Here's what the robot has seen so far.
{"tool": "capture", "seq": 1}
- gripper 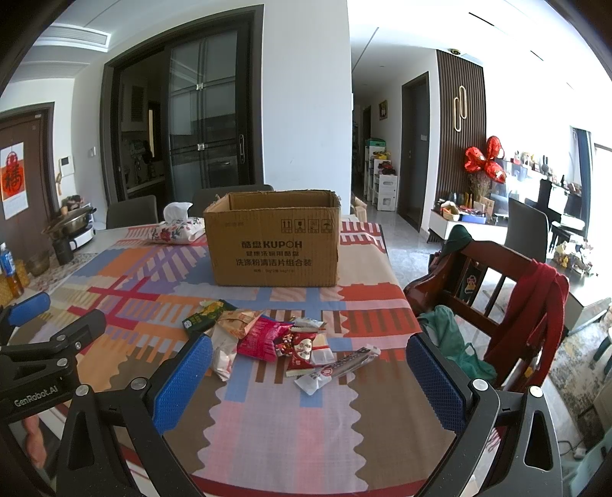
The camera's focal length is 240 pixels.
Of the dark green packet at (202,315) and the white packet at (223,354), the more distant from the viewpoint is the dark green packet.
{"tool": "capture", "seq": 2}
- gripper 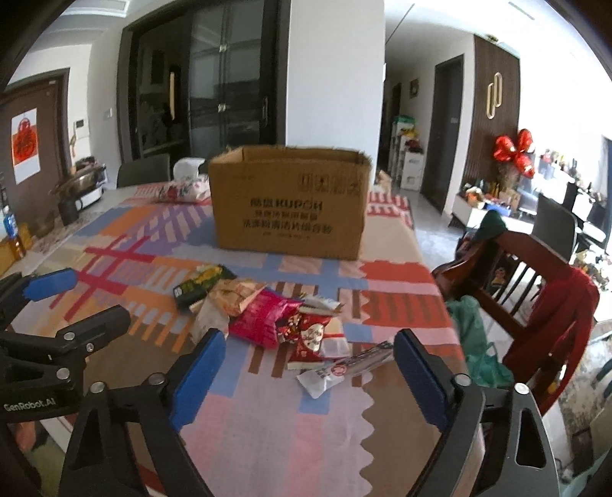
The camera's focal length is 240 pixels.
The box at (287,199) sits 317 millimetres from the camera.
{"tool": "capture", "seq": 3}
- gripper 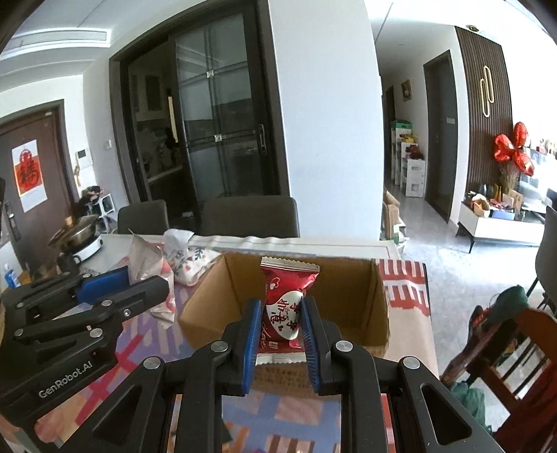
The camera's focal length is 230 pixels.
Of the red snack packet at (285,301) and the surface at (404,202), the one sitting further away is the surface at (404,202).
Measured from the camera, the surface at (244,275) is 357 millimetres away.
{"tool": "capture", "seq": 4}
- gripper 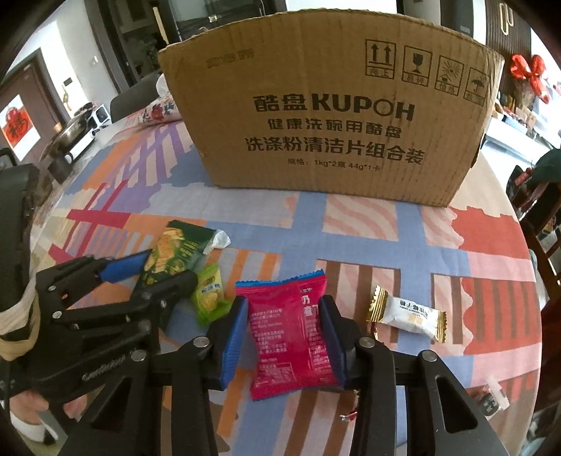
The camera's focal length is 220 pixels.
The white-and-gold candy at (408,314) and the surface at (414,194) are 103 millimetres apart.
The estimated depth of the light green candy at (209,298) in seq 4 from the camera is 137 millimetres.
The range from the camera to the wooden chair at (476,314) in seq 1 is 481 millimetres.
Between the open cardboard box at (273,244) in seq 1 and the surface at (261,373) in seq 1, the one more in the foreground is the surface at (261,373) in seq 1.
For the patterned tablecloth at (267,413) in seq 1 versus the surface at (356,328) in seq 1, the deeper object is the surface at (356,328) in seq 1.
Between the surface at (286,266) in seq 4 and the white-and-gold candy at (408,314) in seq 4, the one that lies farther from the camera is the surface at (286,266) in seq 4.
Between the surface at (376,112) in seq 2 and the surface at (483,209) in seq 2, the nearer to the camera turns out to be the surface at (376,112) in seq 2.
